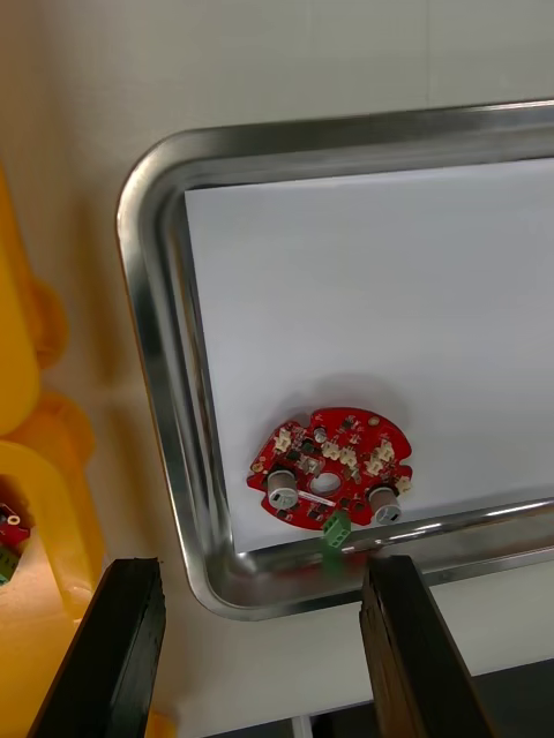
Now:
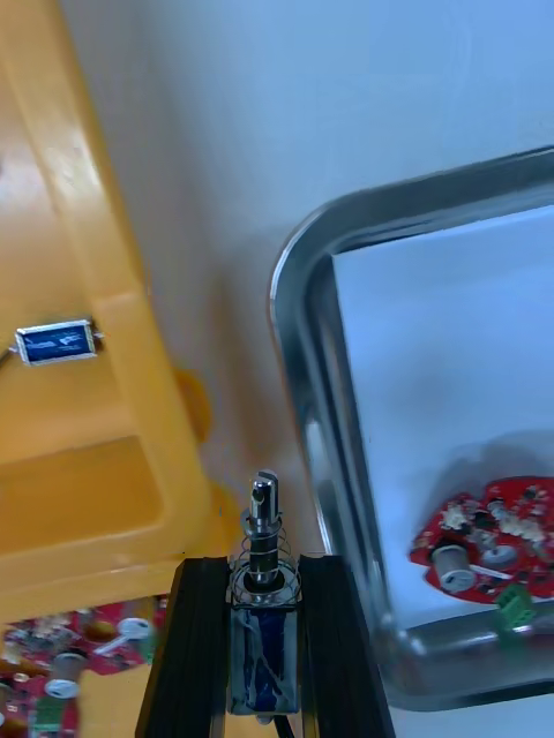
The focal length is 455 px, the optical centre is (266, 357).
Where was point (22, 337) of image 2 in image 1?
out of view
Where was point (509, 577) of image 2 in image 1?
[333, 504]
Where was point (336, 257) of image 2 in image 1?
[188, 193]
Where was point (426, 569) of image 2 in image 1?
[262, 494]
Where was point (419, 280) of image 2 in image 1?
[261, 224]
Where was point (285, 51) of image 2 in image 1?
out of view
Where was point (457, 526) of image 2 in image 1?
[284, 448]
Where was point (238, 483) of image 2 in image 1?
[89, 400]
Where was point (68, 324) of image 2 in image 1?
out of view
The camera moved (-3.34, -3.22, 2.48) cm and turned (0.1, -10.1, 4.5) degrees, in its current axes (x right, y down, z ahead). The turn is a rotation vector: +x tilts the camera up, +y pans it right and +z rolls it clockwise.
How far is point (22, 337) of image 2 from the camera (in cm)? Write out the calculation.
Same point in image 1: out of view, so can't triangulate
Depth by eye ≈ 18.4 cm
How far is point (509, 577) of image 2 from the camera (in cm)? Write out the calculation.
Same point in image 1: (333, 504)
Lens distortion: small
Corrected for the turn = (333, 504) rotated by (-0.1, 10.1, -4.5) degrees = (430, 502)
Disparity in x = 430 - 509 = -79 px
Pixels from centre = 430 - 266 = 164 px
Depth = (focal length · move right - pixels from centre · move ahead) / disparity = (455 · (-3.34) - 164 · 2.48) / (-79) = (-1519.7 - 406.72) / (-79) = -1926.42 / (-79) = 24.4 cm
